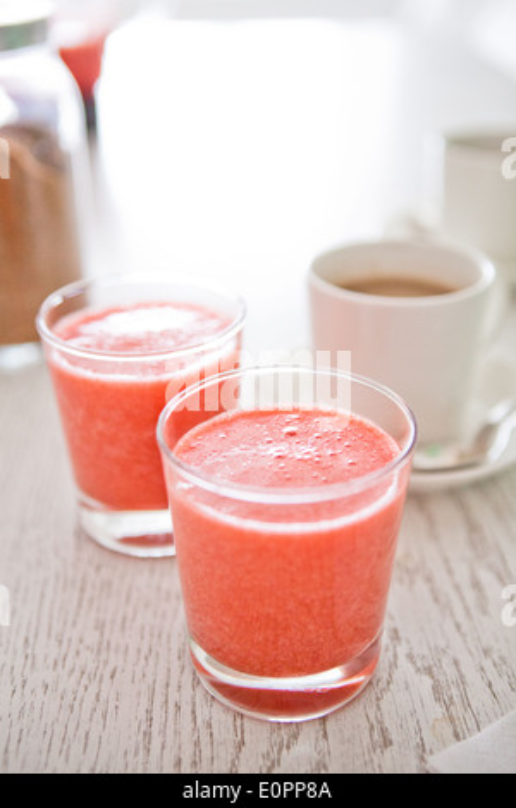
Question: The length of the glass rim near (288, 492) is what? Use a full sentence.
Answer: The physical length of the glass rim near (288, 492) comes to roughly 3.3 in.

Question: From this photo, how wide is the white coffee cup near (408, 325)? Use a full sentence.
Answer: The breadth of the white coffee cup near (408, 325) is about 3.4 in.

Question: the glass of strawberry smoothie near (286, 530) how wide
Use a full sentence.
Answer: The real width of the glass of strawberry smoothie near (286, 530) is roughly 3.0 in.

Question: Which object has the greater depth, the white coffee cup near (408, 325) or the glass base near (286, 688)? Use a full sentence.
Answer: Seen from the camera, of the white coffee cup near (408, 325) and the glass base near (286, 688) the further one is the white coffee cup.

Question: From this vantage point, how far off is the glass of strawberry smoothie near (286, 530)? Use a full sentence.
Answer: The glass of strawberry smoothie near (286, 530) sits 17.6 in from the camera.

